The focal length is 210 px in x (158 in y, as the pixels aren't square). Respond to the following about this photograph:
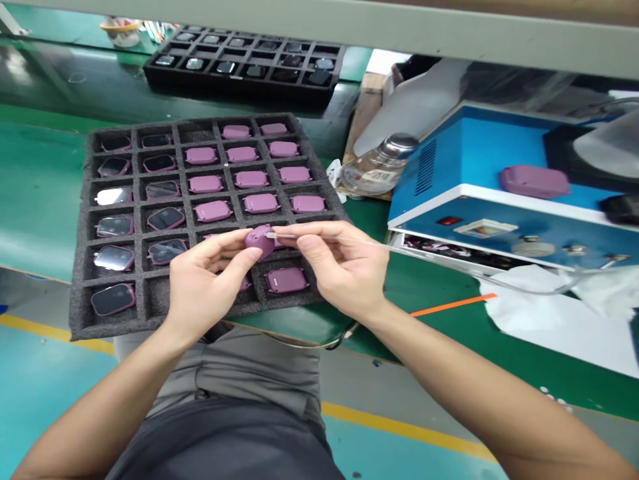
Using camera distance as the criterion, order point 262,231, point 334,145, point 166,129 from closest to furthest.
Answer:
point 262,231 < point 166,129 < point 334,145

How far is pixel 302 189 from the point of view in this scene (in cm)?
35.4

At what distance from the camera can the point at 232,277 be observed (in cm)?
18.3

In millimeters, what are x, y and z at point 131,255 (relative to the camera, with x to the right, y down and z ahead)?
(-229, 27, 211)

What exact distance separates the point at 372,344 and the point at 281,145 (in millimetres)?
406

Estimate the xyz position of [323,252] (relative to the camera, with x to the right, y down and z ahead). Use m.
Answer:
(0.003, 0.015, 0.207)

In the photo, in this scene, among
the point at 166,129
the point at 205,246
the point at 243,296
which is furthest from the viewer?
the point at 166,129

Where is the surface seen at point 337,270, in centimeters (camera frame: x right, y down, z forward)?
(1.4, 3.5, 20.5)

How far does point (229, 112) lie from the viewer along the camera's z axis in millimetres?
457

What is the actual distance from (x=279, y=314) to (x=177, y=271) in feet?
0.572

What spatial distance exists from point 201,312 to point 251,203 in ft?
0.672

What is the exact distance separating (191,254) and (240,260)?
0.048m

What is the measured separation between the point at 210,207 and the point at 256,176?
100mm

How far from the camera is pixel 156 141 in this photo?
0.959 feet

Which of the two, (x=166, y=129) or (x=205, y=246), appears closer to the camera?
(x=205, y=246)

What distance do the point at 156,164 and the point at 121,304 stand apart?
0.899 feet

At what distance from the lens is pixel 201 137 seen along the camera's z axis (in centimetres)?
34.0

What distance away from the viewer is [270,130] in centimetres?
37.7

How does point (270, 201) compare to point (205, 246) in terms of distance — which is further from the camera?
point (270, 201)

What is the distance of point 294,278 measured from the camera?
0.882ft

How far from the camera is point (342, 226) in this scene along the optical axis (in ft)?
0.673

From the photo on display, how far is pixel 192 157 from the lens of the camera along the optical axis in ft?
0.996
